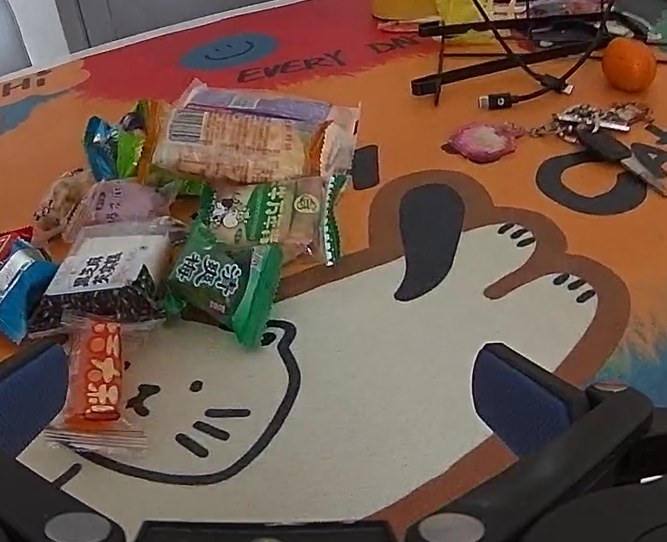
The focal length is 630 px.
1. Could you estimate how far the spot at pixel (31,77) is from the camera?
Estimated at 577 millimeters.
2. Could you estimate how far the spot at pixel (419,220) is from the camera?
Estimated at 328 millimeters.
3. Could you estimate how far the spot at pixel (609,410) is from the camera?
Estimated at 85 millimeters.
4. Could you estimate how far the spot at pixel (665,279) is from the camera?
Estimated at 273 millimeters.
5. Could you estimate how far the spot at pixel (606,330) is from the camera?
Estimated at 255 millimeters.
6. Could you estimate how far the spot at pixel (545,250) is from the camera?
Estimated at 298 millimeters.
